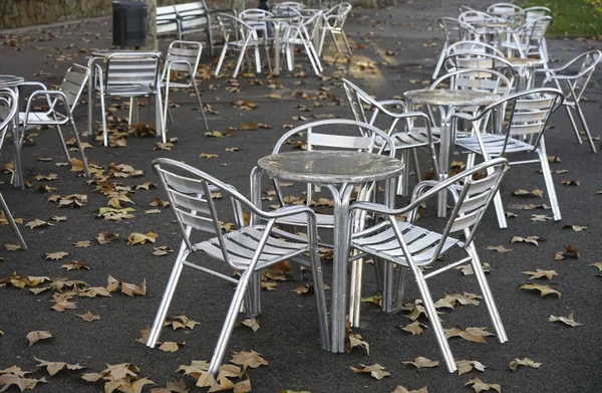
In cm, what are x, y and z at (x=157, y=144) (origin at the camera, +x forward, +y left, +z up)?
(980, 141, 51)

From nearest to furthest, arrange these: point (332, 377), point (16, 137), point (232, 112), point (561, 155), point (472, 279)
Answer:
point (332, 377), point (472, 279), point (16, 137), point (561, 155), point (232, 112)

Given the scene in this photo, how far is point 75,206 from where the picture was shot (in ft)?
24.3

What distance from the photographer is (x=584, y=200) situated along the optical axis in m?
7.78

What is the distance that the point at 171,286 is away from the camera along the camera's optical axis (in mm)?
4660

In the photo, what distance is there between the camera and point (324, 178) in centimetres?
459

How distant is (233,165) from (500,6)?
1119 centimetres

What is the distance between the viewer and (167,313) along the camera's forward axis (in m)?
4.86

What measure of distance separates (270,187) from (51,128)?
11.4 ft

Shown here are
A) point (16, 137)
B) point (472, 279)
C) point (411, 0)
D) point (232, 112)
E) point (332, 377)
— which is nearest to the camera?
point (332, 377)

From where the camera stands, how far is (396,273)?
19.3 ft

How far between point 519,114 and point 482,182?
8.44 feet

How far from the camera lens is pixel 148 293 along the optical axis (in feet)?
18.1

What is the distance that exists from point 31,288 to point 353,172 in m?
2.00

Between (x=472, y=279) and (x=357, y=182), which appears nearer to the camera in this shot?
(x=357, y=182)

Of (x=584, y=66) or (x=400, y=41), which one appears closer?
(x=584, y=66)

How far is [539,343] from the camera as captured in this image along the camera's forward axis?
192 inches

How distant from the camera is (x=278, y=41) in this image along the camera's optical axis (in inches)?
586

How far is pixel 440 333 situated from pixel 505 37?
12.7 meters

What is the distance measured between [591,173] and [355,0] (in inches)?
901

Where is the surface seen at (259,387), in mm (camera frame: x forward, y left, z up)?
(4328, 180, -824)

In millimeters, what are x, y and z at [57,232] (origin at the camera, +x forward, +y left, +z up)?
(6703, 1630, -242)
